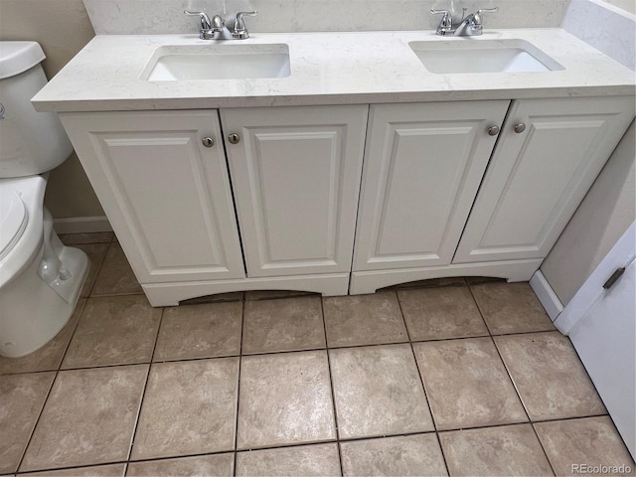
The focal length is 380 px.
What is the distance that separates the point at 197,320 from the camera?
1.42 metres

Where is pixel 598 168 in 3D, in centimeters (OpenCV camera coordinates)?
(86, -21, 118)

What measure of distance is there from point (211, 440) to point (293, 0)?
53.8 inches

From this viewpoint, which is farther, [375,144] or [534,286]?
[534,286]

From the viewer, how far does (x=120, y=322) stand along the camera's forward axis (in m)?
1.41

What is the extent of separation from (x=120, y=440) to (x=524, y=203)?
1.43m

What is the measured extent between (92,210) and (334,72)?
4.16 feet

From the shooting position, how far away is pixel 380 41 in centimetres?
123

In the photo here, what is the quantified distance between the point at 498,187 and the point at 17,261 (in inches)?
55.7

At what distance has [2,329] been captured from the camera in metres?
1.22

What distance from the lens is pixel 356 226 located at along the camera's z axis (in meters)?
1.25

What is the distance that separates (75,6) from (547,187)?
5.18 feet

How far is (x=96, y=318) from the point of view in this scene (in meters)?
1.42

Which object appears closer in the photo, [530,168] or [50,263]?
[530,168]

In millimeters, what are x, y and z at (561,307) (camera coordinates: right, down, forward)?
(883, 250, 1392)

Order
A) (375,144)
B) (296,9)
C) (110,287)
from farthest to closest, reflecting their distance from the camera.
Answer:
(110,287) → (296,9) → (375,144)

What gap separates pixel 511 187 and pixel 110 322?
145cm

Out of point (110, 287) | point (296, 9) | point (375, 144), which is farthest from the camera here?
point (110, 287)

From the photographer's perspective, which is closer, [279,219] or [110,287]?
[279,219]

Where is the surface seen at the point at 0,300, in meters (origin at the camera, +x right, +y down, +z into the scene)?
(-0.96, 0.19, 1.16)

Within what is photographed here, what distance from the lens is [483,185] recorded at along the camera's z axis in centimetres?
118

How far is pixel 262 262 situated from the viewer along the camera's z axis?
1335 mm

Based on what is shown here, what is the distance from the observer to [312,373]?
1.27 metres
